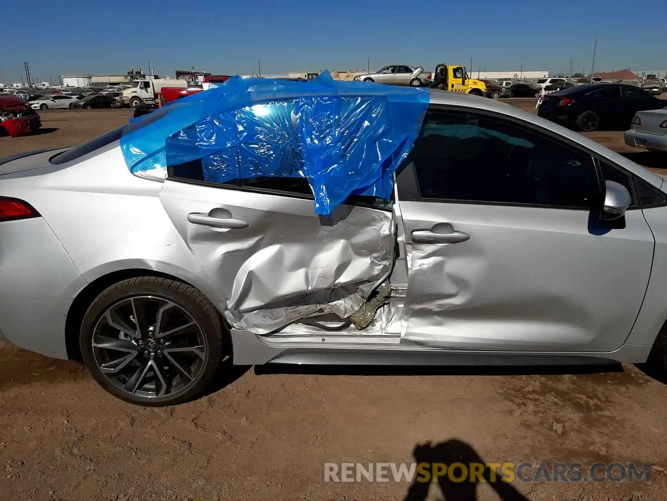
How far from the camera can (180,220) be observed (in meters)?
2.53

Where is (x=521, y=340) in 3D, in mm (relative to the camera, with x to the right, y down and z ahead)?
(1037, 493, 2709)

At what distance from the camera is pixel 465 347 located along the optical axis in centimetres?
272

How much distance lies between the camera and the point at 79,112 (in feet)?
102

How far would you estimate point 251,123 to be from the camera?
261 cm

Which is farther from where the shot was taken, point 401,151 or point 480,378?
point 480,378

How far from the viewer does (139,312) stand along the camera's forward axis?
2.63 metres

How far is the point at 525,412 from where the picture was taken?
2.78 m

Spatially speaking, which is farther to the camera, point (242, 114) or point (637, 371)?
point (637, 371)

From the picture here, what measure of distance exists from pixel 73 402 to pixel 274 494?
1.40 metres

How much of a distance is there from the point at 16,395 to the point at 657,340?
3726 mm

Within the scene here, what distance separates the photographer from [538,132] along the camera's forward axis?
2.70 meters

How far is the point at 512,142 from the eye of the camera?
114 inches

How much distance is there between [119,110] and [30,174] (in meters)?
34.0

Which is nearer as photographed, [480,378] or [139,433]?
[139,433]

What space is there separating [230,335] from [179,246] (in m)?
0.57

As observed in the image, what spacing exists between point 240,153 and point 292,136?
0.29 meters

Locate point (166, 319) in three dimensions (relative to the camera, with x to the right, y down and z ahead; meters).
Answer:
(-0.90, 0.37, 2.65)

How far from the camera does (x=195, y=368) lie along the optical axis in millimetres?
2748

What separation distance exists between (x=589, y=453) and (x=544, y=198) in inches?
52.7

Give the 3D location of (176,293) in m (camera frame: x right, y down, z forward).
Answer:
(-0.83, 0.23, 2.59)
